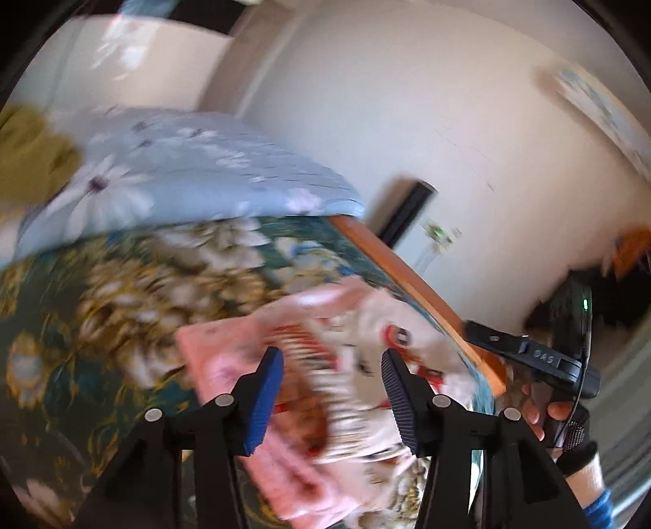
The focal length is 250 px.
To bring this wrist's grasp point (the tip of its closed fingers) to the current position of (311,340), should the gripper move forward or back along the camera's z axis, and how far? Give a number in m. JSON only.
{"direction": "forward", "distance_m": 0.093}

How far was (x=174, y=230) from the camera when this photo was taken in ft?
1.14

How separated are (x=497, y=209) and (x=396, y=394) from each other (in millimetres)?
1669

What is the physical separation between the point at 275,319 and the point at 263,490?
16.9 centimetres

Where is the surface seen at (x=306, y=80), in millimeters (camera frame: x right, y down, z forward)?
(-227, -2055, 1862)

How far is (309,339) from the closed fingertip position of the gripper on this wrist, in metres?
0.10

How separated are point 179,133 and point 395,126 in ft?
5.01

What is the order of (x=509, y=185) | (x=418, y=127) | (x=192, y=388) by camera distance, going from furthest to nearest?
(x=418, y=127), (x=509, y=185), (x=192, y=388)

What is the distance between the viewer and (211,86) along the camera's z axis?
200.4 cm

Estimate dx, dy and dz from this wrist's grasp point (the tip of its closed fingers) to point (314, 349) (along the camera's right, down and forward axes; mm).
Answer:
(-13, 20, 82)

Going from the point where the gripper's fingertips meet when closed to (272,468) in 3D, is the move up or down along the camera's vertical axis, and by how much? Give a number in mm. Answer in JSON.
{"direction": "down", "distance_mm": 89}

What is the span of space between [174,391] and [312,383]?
0.14 m

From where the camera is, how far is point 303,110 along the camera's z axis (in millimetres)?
1958

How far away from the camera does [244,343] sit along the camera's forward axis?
0.643 ft

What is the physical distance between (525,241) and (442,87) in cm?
124.0

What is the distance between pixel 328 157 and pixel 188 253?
1.90 meters

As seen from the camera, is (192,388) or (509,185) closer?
(192,388)

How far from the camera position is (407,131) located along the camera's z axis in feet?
4.91

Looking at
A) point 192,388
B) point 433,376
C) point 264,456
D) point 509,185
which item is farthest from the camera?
point 509,185

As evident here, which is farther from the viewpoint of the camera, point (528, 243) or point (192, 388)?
point (528, 243)

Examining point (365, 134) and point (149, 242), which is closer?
point (149, 242)

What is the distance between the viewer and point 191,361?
7.99 inches

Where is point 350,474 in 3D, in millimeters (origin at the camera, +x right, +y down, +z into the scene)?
(14, 128, 134)

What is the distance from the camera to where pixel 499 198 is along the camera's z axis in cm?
125.6

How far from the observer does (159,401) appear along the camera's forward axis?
6.91 inches

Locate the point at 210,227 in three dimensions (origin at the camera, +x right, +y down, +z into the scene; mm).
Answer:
(-213, -105, 404)

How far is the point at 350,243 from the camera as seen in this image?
641 millimetres
